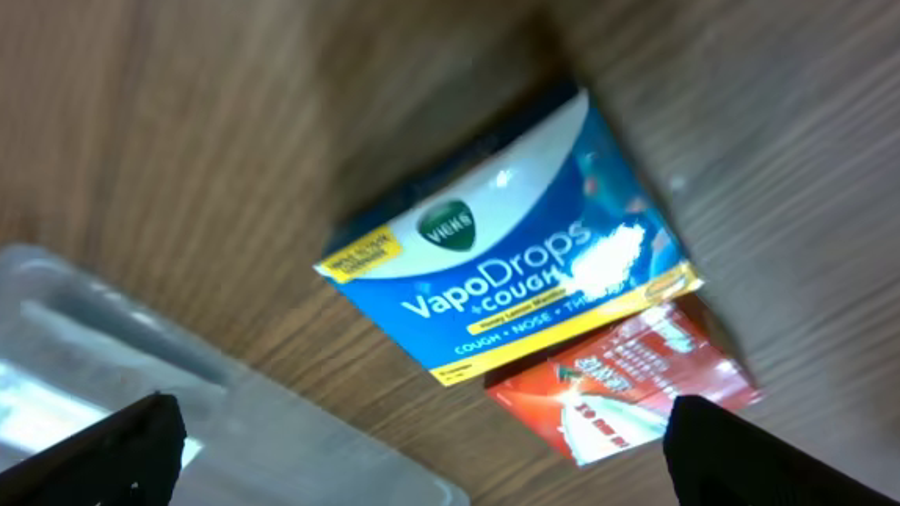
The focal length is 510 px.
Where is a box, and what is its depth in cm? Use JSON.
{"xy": [518, 248], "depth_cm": 16.9}
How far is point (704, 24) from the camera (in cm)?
15.4
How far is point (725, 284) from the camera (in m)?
0.21
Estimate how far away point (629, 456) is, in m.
0.28
